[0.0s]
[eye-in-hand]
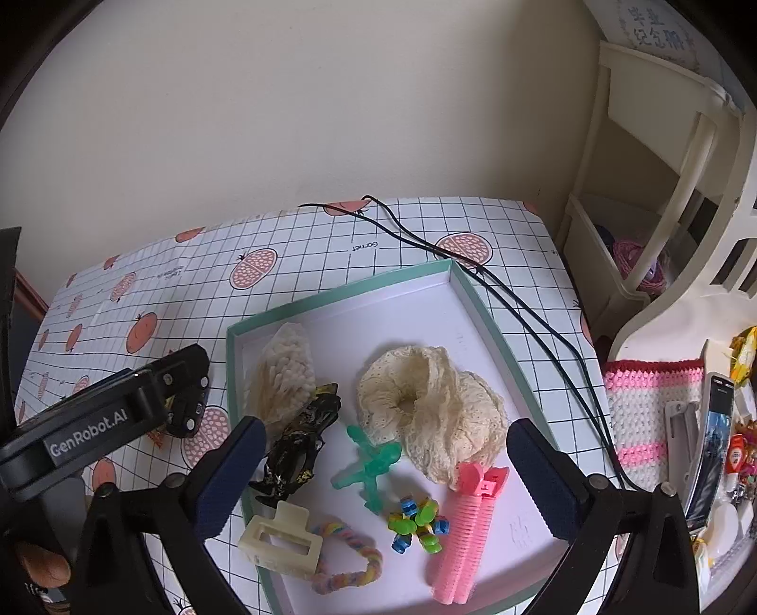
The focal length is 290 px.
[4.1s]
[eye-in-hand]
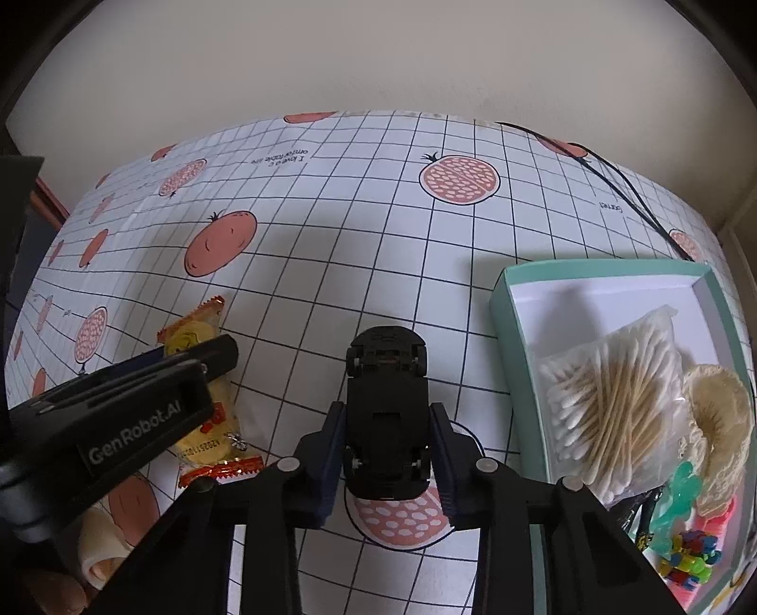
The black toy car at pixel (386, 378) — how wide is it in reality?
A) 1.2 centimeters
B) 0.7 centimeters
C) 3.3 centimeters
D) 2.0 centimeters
C
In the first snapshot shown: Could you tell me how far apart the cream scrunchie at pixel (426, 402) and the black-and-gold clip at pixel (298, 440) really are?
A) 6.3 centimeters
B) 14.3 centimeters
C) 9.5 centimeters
C
